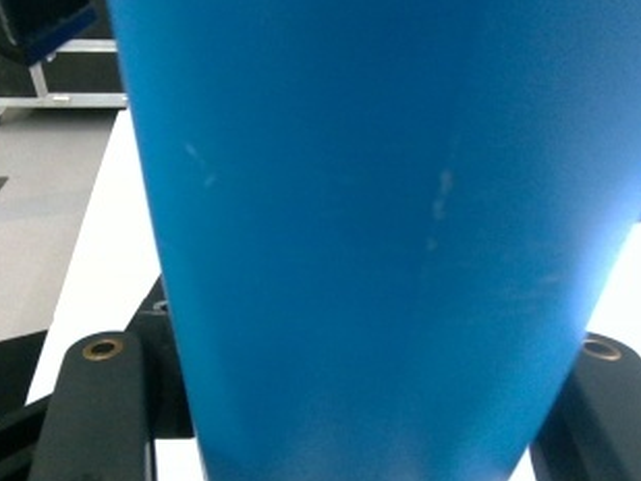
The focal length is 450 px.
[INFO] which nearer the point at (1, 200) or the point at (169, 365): The point at (169, 365).
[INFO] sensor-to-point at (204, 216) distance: 4 centimeters.
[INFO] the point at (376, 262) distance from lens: 4 centimeters.
